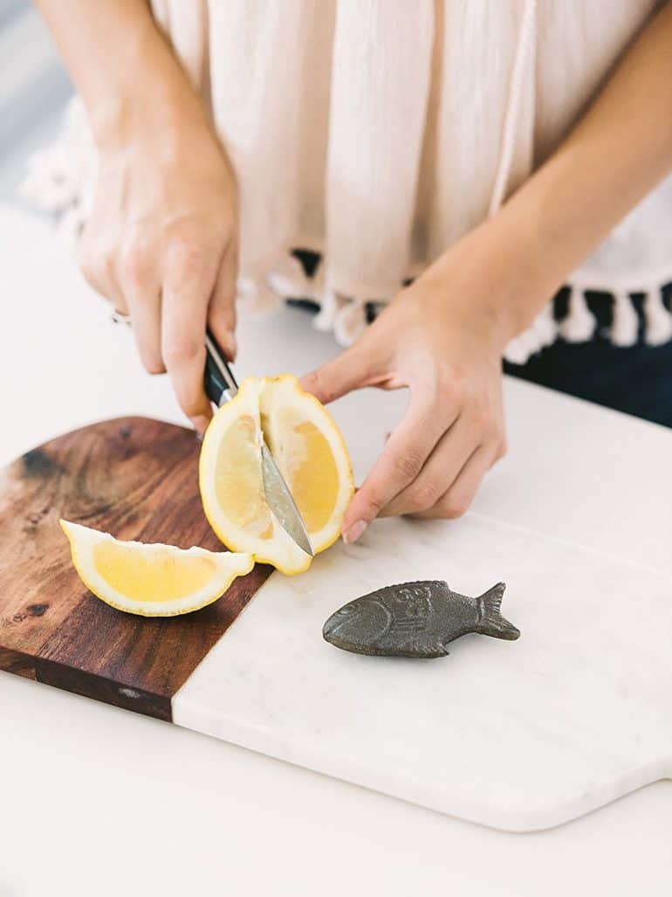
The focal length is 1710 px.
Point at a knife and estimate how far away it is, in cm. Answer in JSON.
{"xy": [270, 470], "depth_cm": 70.2}
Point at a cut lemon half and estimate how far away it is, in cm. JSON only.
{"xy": [294, 460], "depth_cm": 72.1}
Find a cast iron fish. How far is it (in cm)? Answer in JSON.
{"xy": [416, 620], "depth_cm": 67.3}
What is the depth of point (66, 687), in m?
0.666
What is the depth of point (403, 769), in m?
0.634
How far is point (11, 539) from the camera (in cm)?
71.6
